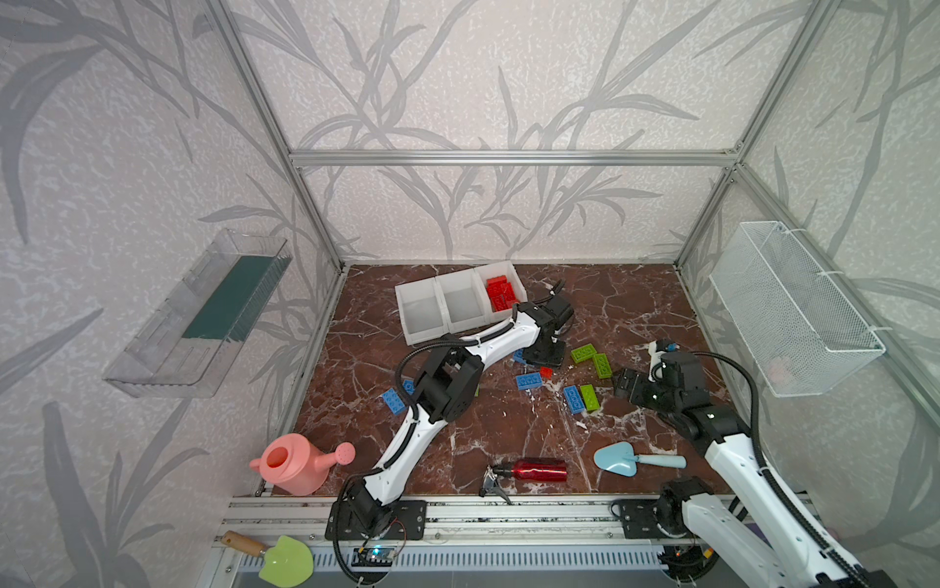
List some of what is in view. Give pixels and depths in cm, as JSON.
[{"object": "white wire mesh basket", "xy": [789, 334], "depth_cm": 80.2}]
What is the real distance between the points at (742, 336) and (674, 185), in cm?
48.0
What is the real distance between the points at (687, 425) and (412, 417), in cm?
44.9
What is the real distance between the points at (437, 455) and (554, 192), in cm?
78.3
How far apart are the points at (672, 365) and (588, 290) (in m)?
0.548
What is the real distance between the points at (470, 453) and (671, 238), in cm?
93.0
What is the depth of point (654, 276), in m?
1.199
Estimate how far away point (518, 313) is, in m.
0.726
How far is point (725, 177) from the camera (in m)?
0.998
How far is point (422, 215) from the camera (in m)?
1.128
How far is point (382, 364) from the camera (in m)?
0.987
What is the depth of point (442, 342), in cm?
61.8
